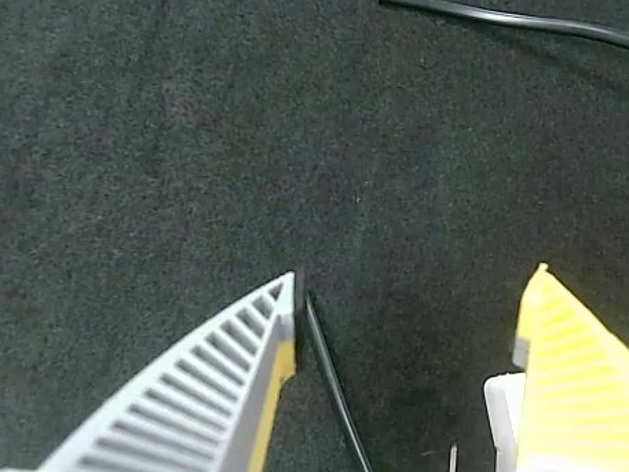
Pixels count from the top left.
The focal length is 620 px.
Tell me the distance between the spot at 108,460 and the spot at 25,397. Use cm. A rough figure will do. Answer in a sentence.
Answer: A string stretched from the spot at 108,460 to the spot at 25,397 would measure 11 cm.
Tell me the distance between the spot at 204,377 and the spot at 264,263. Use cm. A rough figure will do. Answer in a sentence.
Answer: A string stretched from the spot at 204,377 to the spot at 264,263 would measure 10 cm.
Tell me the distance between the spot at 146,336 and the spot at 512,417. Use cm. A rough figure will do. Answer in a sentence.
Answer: A string stretched from the spot at 146,336 to the spot at 512,417 would measure 11 cm.
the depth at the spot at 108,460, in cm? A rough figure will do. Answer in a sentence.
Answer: The spot at 108,460 has a depth from the camera of 8 cm.
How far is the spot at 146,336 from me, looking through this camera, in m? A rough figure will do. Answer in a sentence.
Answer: The spot at 146,336 sits 0.19 m from the camera.
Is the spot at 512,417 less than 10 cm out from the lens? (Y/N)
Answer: N.
